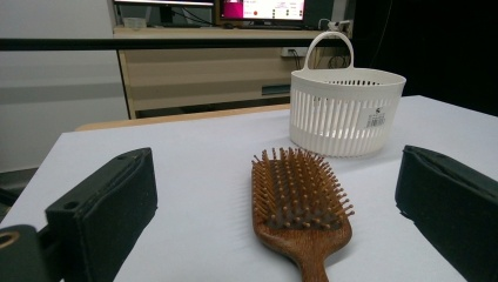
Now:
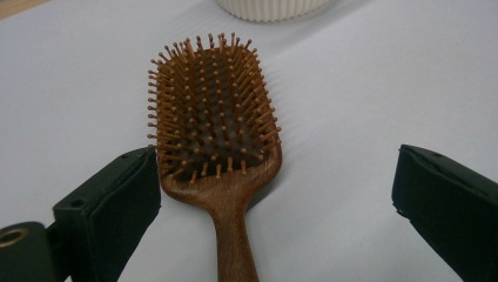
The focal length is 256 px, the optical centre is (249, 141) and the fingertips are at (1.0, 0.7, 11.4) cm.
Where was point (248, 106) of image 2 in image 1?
[322, 193]
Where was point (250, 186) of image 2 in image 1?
[329, 242]
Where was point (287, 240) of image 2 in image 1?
out of view
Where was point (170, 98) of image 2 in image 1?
[263, 182]
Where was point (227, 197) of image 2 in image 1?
[310, 246]
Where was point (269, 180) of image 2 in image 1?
[343, 243]
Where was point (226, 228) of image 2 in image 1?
[311, 267]
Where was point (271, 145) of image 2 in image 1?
[345, 217]
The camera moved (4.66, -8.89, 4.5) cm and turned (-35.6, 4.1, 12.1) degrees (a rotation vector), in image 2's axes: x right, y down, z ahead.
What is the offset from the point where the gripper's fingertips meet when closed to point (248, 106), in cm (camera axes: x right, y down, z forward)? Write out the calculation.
Same point in image 1: (322, 193)
Lens distortion: small
Without the rotation = (322, 193) rotated by (35.6, -4.1, -12.1) degrees = (300, 11)
Disparity in y = 11 - 106 = -95 px
Pixels from centre = 11 - 141 = -130 px
Depth = (focal length * move down - pixels from centre * move ahead) / disparity = (256 * (-8.89) - (-130) * 4.5) / (-95) = (-2275.84 - (-585)) / (-95) = -1690.84 / (-95) = 17.8 cm
Right of the camera = (x - centre x) * depth / focal length = (248 - 249) * 17.8 / 256 = -0.1 cm
Down from the camera = (y - centre y) * depth / focal length = (106 - 141) * 17.8 / 256 = -2.4 cm
Offset = (right, down, depth) - fingertips = (-0.1, -2.4, 17.8) - (1.0, 0.7, 11.4) = (-1.1, -3.1, 6.4) cm
Between the fingers? no
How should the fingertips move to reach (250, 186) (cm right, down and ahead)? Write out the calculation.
Same point in image 1: (329, 242)
Lens distortion: small
Without the rotation = (329, 242) rotated by (35.6, -4.1, -12.1) degrees = (309, 61)
Disparity in y = 61 - 186 = -125 px
Pixels from centre = 61 - 141 = -80 px
Depth = (focal length * move down - pixels from centre * move ahead) / disparity = (256 * (-8.89) - (-80) * 4.5) / (-125) = (-2275.84 - (-360)) / (-125) = -1915.84 / (-125) = 15.3 cm
Right of the camera = (x - centre x) * depth / focal length = (250 - 249) * 15.3 / 256 = 0.1 cm
Down from the camera = (y - centre y) * depth / focal length = (186 - 141) * 15.3 / 256 = 2.7 cm
Offset = (right, down, depth) - fingertips = (0.1, 2.7, 15.3) - (1.0, 0.7, 11.4) = (-0.9, 2.0, 3.9) cm
Between the fingers? no
